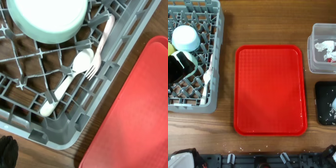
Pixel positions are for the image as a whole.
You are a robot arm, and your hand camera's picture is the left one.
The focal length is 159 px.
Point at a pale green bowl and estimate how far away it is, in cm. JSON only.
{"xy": [47, 14], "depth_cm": 20.5}
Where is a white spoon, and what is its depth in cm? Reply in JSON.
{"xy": [67, 80], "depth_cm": 31.1}
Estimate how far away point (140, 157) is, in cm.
44.9
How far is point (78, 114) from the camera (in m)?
0.28
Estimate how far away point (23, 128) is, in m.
0.23
